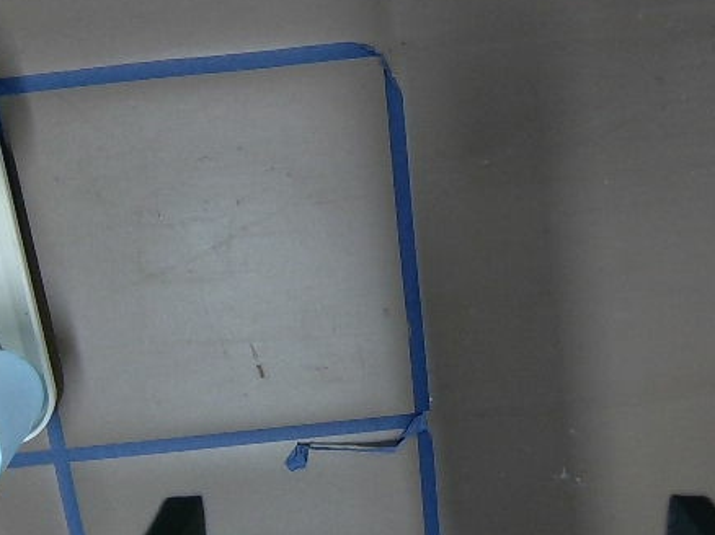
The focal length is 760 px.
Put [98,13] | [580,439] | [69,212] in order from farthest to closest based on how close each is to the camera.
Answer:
[580,439] > [69,212] > [98,13]

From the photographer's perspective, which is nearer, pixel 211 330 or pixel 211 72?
pixel 211 72

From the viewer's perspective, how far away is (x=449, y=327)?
1.586 feet

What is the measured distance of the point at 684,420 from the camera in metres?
0.497

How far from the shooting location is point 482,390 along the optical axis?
1.620 ft

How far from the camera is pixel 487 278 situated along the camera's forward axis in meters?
0.475

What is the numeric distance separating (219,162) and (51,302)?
141 mm

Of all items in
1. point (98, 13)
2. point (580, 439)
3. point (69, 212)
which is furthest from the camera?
point (580, 439)

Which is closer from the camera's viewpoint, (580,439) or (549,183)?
(549,183)

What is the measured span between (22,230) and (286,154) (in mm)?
171

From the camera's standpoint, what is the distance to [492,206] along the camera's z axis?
464 mm

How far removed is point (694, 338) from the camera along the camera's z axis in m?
0.483

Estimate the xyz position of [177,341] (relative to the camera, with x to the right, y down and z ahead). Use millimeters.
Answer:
(-115, 47, 489)

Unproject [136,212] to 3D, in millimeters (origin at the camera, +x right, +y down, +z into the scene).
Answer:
(-136, -34, 469)

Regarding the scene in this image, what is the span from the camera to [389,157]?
18.00 inches

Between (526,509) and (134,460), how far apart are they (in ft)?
0.865

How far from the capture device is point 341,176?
1.511 ft

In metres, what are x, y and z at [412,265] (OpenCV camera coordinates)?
(0.034, -0.002, 0.474)

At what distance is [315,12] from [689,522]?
36.9cm

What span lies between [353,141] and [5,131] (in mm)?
208

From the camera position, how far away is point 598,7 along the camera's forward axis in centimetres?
43.3

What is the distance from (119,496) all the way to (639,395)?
0.350 metres

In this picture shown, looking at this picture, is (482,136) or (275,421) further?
(275,421)
